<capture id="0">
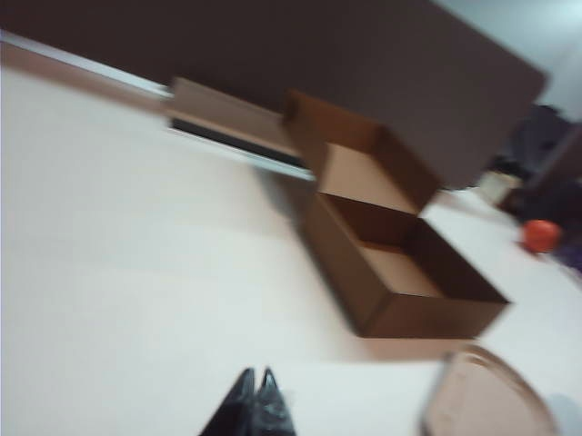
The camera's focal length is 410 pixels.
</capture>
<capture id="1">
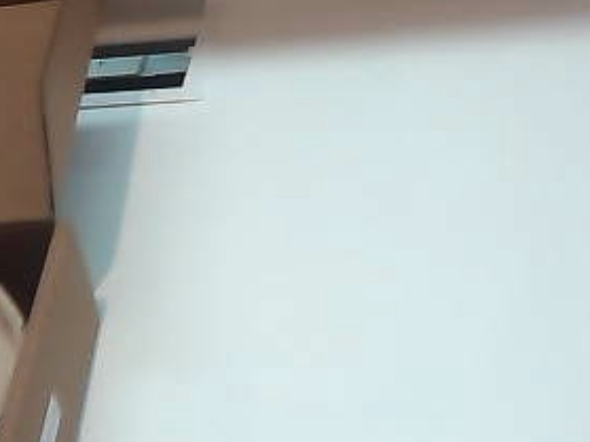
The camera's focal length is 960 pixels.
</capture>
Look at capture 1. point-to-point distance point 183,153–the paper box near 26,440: 23.4 centimeters.
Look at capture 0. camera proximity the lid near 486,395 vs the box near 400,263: The lid.
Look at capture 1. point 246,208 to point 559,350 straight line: 16.8 centimeters.
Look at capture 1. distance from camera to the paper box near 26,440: 31.8 centimeters.
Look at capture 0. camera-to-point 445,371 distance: 43.7 centimeters.
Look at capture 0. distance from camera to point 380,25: 74.9 centimeters.
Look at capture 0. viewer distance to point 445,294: 57.3 centimeters.
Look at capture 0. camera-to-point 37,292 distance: 29.8 centimeters.
